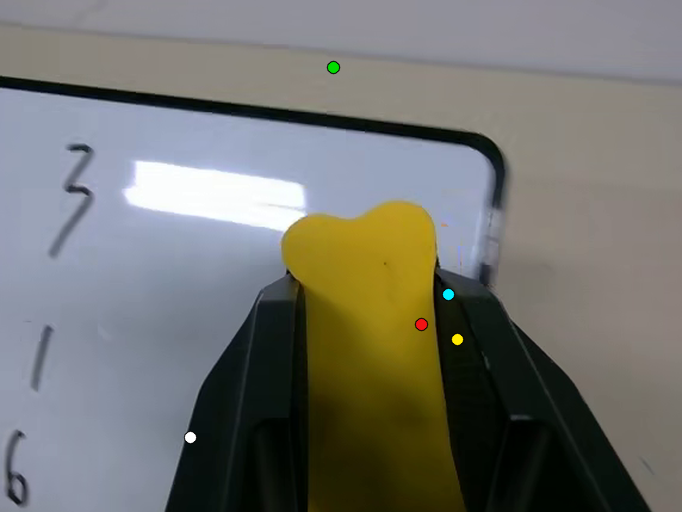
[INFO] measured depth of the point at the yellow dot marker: 8.1 cm.
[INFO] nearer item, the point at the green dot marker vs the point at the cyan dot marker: The point at the cyan dot marker.
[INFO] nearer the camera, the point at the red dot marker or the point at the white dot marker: The point at the white dot marker.
